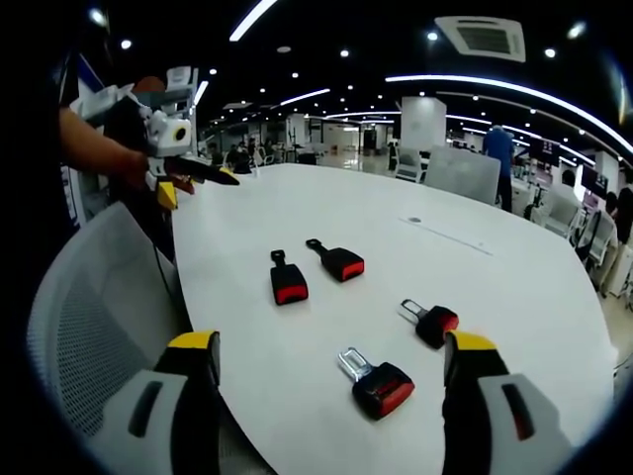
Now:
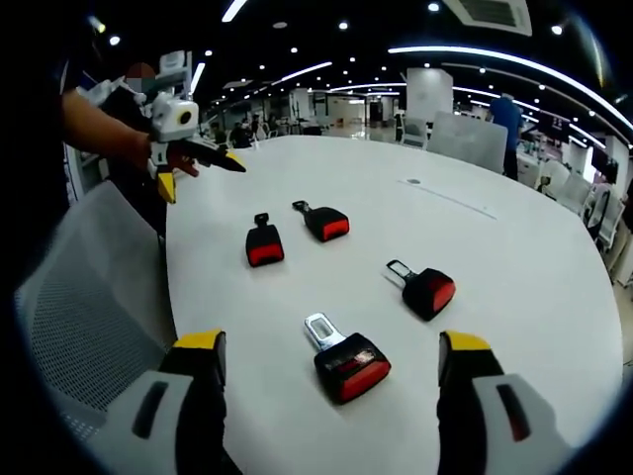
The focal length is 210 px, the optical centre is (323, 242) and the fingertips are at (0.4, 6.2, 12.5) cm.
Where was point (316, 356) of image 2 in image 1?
[354, 384]
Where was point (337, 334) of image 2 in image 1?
[368, 365]
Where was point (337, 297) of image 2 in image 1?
[361, 333]
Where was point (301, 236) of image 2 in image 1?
[319, 275]
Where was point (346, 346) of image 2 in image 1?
[379, 374]
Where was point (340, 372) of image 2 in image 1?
[378, 394]
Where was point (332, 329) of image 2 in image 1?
[363, 360]
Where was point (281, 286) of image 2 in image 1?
[308, 323]
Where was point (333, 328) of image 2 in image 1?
[363, 360]
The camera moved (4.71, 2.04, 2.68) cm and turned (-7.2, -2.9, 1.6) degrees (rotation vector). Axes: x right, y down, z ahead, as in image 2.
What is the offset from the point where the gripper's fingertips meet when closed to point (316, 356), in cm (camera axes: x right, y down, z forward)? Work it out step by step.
Match in image 1: (354, 384)
Lens distortion: too large to triangulate
Depth ≈ 14.6 cm
Right of the camera ≈ -0.6 cm
Down from the camera ≈ 8.9 cm
Offset = (right, down, depth) − fingertips = (-0.6, 8.9, 14.6) − (0.4, 6.2, 12.5) = (-1.0, 2.7, 2.1) cm
Would closing now pinch that exact spot? no
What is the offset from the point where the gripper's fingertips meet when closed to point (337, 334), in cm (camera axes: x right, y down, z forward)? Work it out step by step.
Match in image 1: (368, 365)
Lens distortion: too large to triangulate
Depth ≈ 17.9 cm
Right of the camera ≈ 1.3 cm
Down from the camera ≈ 8.5 cm
Offset = (right, down, depth) − fingertips = (1.3, 8.5, 17.9) − (0.4, 6.2, 12.5) = (0.9, 2.3, 5.4) cm
Would closing now pinch that exact spot? no
